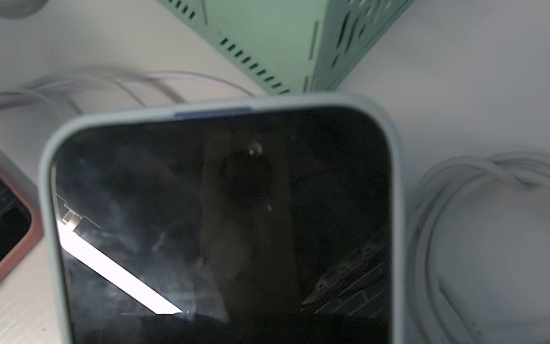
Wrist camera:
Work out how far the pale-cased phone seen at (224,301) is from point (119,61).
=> 22.7 cm
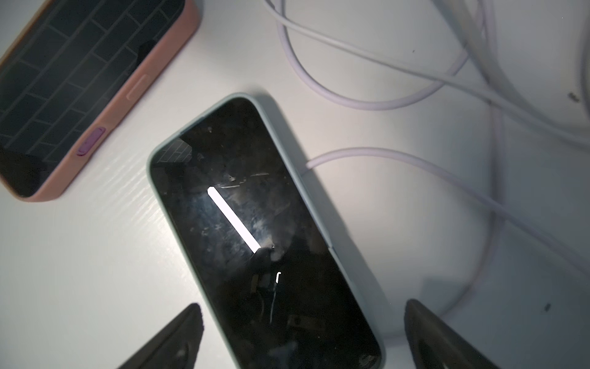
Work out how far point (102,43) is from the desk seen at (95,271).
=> 12.1 cm
